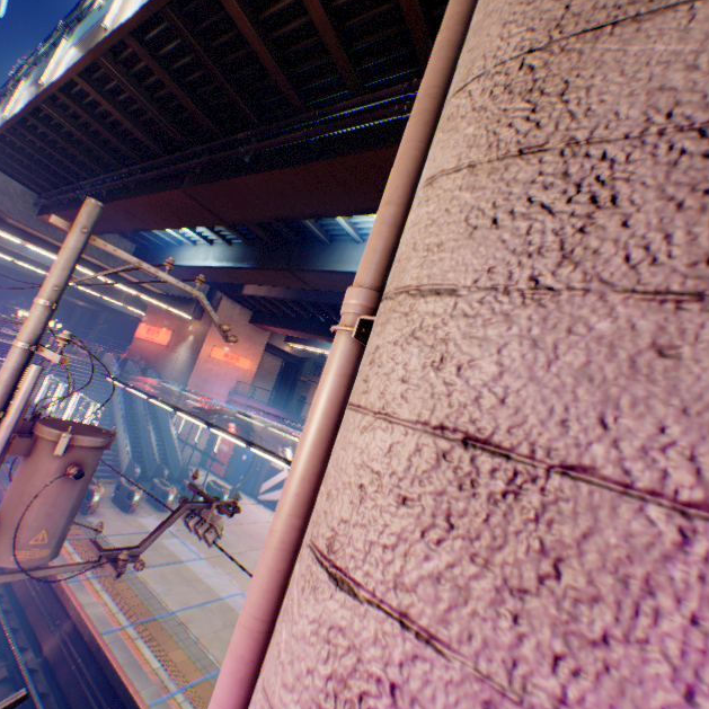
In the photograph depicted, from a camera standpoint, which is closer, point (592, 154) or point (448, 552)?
point (448, 552)

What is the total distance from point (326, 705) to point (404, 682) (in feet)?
0.72

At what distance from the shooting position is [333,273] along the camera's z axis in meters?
15.2

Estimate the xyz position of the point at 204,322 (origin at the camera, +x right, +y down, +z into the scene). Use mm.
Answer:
(-13417, -2845, 32333)

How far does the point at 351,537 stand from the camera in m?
0.93

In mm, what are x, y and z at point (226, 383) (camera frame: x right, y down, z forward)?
(-11988, 2718, 33717)

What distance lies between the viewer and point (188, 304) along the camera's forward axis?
103 ft

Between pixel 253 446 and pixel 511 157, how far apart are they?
1183 centimetres

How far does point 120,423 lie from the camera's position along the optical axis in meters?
26.1

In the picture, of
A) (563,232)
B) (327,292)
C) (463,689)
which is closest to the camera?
(463,689)

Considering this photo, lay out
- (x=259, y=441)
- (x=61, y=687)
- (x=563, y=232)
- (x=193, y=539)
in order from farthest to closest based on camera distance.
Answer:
(x=259, y=441) → (x=193, y=539) → (x=61, y=687) → (x=563, y=232)

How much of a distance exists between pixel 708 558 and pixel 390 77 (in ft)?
30.7

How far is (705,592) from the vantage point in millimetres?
572

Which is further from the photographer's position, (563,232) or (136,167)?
(136,167)

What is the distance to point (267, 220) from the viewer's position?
40.7ft

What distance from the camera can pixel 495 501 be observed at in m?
0.76

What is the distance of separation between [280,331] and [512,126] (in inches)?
1332

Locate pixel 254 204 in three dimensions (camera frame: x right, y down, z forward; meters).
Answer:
(-3.23, -4.84, 11.62)

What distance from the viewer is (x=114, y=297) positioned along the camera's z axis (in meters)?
39.2

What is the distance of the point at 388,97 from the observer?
750 centimetres

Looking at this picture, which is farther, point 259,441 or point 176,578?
point 259,441

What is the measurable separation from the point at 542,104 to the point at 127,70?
45.2ft

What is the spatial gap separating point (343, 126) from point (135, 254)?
937 inches
